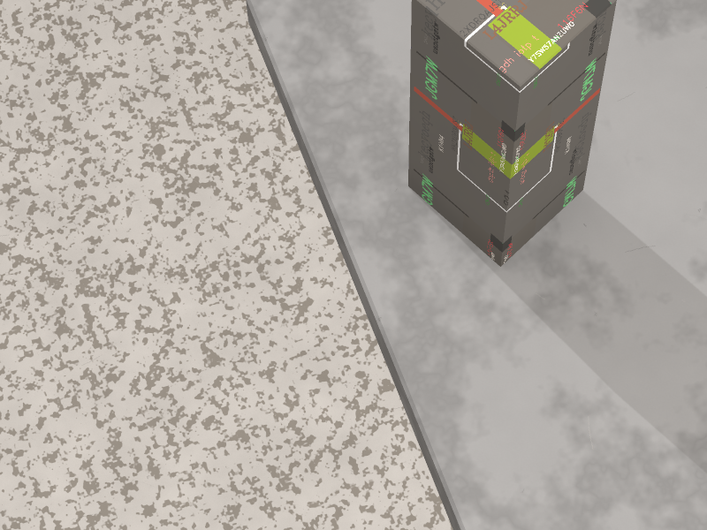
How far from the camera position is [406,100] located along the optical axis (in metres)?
1.254

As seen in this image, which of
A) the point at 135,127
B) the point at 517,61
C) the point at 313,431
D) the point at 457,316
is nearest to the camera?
the point at 517,61

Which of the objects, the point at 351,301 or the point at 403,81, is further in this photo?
the point at 351,301

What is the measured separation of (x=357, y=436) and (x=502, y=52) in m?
0.983

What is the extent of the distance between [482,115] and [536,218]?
128mm

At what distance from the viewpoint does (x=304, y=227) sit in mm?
2072

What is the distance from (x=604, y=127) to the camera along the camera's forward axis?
1245mm

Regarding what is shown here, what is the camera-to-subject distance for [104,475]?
1967 millimetres

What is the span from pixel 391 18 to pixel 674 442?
1.000 feet

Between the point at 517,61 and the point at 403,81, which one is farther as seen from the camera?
the point at 403,81

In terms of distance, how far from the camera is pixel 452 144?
3.736 feet

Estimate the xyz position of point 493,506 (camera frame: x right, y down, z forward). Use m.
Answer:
(0.074, 0.128, 1.148)

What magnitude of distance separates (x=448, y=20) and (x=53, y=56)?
1.170 metres

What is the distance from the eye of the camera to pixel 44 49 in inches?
85.04

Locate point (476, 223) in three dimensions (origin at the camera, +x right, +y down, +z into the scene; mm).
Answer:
(67, -23, 1189)

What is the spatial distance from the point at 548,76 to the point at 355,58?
240mm

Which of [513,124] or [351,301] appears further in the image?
[351,301]

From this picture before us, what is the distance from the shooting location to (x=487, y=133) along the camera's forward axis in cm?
109.4

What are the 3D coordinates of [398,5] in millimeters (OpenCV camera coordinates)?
(26, -153, 1282)

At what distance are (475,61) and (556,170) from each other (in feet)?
0.446

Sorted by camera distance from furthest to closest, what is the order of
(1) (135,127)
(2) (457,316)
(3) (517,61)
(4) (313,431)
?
(1) (135,127) > (4) (313,431) > (2) (457,316) > (3) (517,61)

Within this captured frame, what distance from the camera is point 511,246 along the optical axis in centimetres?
119.6

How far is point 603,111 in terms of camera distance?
1.249m
